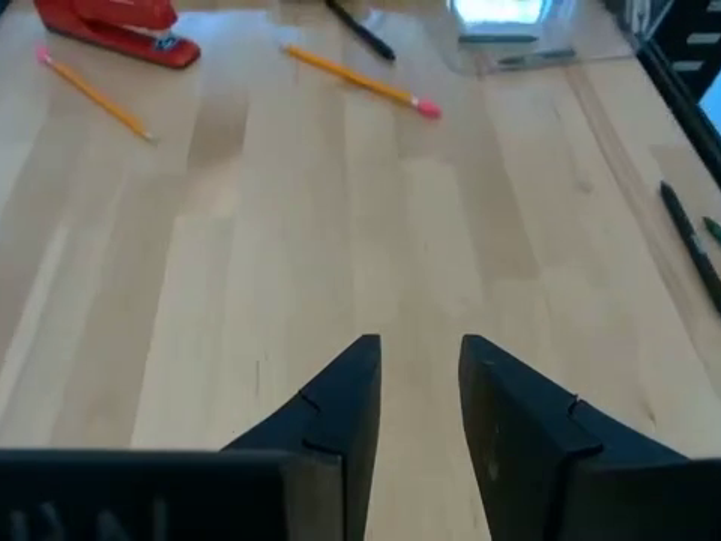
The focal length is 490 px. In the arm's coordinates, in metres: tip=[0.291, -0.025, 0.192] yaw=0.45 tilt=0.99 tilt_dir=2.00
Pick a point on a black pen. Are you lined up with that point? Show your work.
Black pen: at (720, 293)
Spot straight below the gripper: (385, 526)
Offset right in the image ≈ 0.251 m
Offset up in the image ≈ 0.155 m
Image right, in the arm's axes = (cos(yaw), sin(yaw)) = (cos(0.45), sin(0.45)) = (0.900, 0.435)
Image up, in the arm's axes = (-sin(yaw), cos(yaw)) = (-0.435, 0.900)
Move = offset right * image right + offset up * image up = 0.251 * (0.900, 0.435) + 0.155 * (-0.435, 0.900) = (0.158, 0.249) m
New position = tip + move = (0.291, -0.025) + (0.158, 0.249) = (0.449, 0.224) m
Distance to move = sqrt(0.158^2 + 0.249^2) = 0.295 m
Lined up (within 0.02 m)? 0.295 >= 0.02, so no
